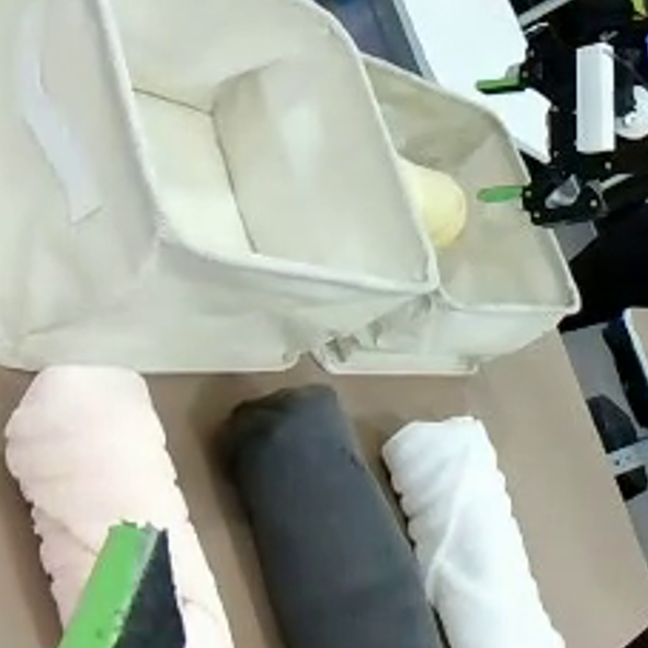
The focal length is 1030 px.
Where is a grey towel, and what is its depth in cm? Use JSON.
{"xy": [341, 569], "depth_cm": 56.4}
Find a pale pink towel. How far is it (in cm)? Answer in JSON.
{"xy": [87, 438], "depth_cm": 43.9}
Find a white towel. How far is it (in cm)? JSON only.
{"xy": [441, 461], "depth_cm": 73.5}
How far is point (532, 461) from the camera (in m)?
1.033
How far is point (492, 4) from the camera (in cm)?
175.5
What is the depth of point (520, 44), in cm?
180.0
